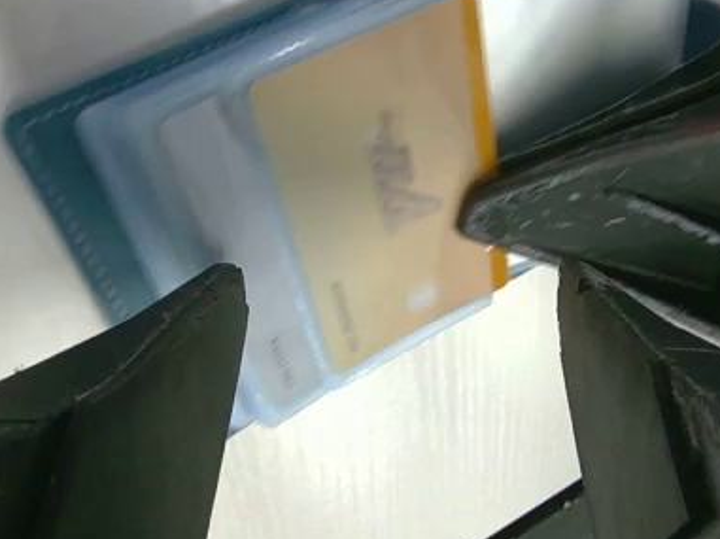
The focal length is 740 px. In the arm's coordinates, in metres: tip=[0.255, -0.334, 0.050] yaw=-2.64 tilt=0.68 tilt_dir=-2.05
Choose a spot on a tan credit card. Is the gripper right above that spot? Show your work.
Tan credit card: at (377, 127)
Spot straight below the gripper: (344, 233)
Error right in the image ≈ 0.009 m
Error up in the image ≈ 0.024 m
Image right, in the arm's axes = (cos(yaw), sin(yaw)) = (cos(-2.64), sin(-2.64)) = (-0.877, -0.481)
Image up, in the arm's axes = (-sin(yaw), cos(yaw)) = (0.481, -0.877)
Move = error right × image right + error up × image up = 0.009 × (-0.877, -0.481) + 0.024 × (0.481, -0.877) = (0.004, -0.025) m
New position = tip + move = (0.255, -0.334) + (0.004, -0.025) = (0.259, -0.359) m
Distance to move = √(0.004² + (-0.025)²) = 0.025 m
Lined up (within 0.02 m)? 0.025 ≥ 0.02, so no
